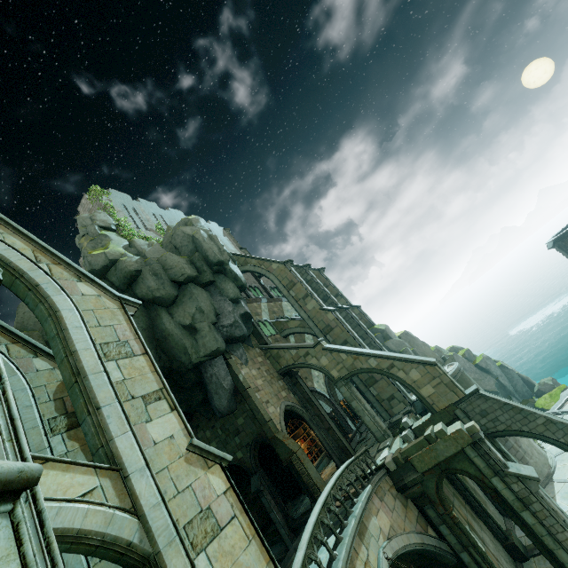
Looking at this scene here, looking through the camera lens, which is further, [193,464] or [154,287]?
[154,287]

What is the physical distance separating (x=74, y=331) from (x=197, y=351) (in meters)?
10.9

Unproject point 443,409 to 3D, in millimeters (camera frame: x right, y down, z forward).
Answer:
(9404, 7414, 16766)

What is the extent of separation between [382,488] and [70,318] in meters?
14.9

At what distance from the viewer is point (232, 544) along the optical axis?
7031 mm

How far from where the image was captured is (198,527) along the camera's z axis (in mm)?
6797

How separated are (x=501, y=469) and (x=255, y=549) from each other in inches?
446

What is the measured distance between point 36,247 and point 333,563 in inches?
563

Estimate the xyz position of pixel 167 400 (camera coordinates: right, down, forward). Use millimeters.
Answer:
(-3551, 3551, 8641)

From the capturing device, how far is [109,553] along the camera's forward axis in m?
5.64

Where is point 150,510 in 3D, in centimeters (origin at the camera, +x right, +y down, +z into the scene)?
(-298, 507, 634)

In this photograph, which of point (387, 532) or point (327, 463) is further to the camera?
point (327, 463)

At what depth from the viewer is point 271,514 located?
17.2m

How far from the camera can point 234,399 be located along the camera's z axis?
19141 mm

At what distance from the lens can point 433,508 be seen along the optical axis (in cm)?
1338

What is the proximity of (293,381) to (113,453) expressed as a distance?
16.3 m

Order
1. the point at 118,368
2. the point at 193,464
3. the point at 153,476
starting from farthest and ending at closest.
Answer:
1. the point at 118,368
2. the point at 193,464
3. the point at 153,476

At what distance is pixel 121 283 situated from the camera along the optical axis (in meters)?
19.4

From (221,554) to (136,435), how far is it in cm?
346

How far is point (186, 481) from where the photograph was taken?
7.37 m

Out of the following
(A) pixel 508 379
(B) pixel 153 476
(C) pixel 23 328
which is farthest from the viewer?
(A) pixel 508 379

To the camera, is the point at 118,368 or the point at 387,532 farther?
the point at 387,532

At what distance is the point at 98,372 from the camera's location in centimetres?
778
